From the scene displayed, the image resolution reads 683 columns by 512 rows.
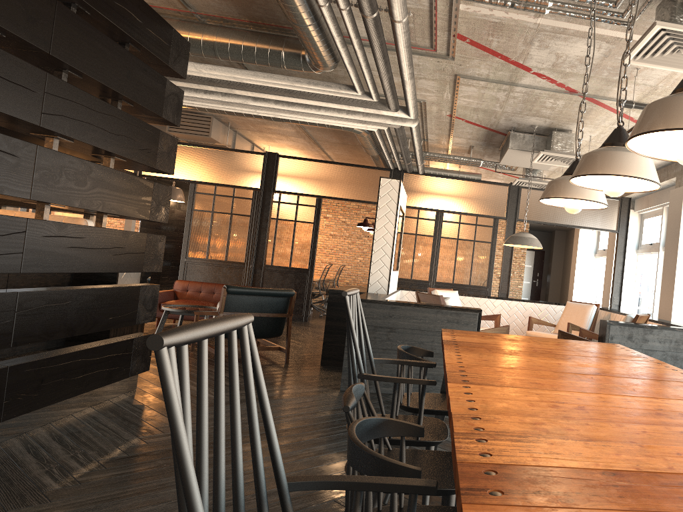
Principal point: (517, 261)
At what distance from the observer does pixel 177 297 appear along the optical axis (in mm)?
7930

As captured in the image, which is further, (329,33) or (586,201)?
(329,33)

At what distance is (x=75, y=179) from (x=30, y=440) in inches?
57.8

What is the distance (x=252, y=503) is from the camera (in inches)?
99.9

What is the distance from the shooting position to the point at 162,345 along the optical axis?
703 mm

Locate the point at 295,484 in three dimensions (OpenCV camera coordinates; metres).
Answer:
(-0.42, 0.43, 1.06)

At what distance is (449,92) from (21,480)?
480cm

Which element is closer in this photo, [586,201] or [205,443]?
[205,443]

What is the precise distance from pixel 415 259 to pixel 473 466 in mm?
9343

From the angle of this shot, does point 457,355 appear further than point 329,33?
No

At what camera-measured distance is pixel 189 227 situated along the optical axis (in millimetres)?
9614

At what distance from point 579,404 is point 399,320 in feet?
11.7

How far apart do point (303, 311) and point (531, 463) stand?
9.61 meters

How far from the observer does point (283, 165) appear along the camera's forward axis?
8.87 meters

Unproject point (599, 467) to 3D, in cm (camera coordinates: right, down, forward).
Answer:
(16, 41, 109)

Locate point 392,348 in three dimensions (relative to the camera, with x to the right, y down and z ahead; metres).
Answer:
(-1.12, 0.78, 4.98)

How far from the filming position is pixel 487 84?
5.70 metres

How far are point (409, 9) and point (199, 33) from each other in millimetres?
1847

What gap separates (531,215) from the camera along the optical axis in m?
9.45

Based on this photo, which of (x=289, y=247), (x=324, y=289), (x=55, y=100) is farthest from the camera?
(x=324, y=289)

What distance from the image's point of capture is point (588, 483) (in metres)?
1.00

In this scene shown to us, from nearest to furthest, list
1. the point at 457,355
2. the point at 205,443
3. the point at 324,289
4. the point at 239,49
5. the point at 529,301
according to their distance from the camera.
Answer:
the point at 205,443, the point at 457,355, the point at 239,49, the point at 529,301, the point at 324,289

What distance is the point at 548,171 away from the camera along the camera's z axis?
32.3 feet
